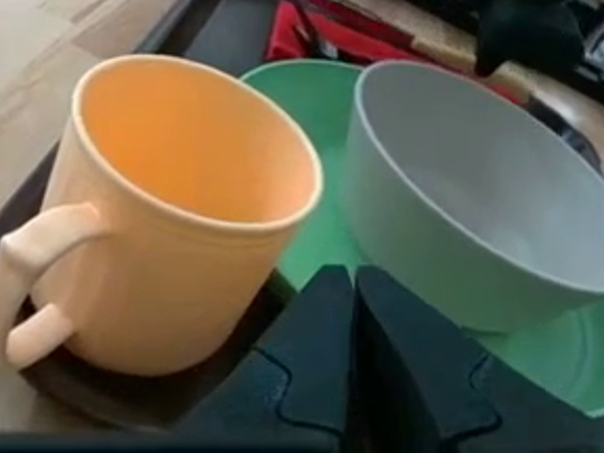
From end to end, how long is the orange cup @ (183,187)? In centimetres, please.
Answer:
11.6 centimetres.
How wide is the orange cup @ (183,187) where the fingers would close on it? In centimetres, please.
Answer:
7.6 centimetres.
